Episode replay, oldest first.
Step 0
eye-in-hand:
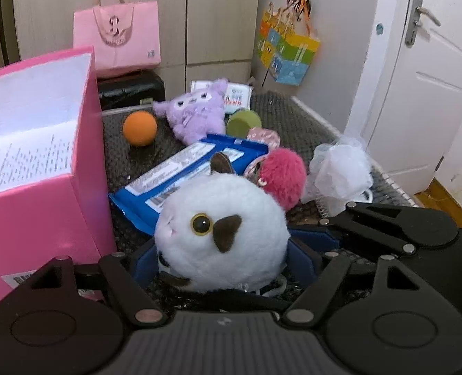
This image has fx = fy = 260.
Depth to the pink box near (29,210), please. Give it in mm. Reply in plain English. The pink box near (29,210) sits about 81 mm away.
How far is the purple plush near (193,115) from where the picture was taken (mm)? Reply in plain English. 296 mm, roughly.
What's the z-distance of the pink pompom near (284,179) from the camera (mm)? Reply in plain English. Close to 200 mm.
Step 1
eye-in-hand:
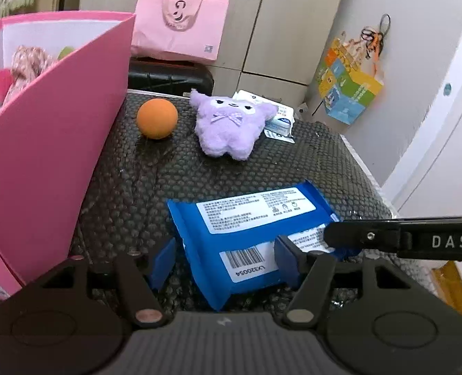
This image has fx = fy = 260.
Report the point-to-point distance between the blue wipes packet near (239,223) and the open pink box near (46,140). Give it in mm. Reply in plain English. About 130 mm, straight-line.
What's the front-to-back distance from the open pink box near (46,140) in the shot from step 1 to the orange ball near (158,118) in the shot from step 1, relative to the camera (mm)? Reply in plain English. Looks like 138 mm.
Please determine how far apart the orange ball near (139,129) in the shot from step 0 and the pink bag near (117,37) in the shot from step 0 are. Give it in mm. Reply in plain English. I get 695 mm.
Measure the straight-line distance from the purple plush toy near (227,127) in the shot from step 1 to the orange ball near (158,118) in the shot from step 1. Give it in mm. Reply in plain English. About 66 mm.
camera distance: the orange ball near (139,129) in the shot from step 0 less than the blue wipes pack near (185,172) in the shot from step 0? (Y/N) N
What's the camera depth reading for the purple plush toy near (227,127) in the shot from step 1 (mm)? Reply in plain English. 241 mm, roughly.
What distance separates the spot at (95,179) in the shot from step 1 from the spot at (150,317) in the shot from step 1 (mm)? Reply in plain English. That's roughly 166 mm.
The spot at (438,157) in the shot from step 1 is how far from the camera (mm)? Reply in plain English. Its depth is about 603 mm.
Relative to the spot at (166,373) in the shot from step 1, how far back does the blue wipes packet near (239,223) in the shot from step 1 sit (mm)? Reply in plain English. 137 mm farther.
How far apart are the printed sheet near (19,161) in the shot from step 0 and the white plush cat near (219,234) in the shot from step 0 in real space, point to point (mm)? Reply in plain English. It's about 290 mm.
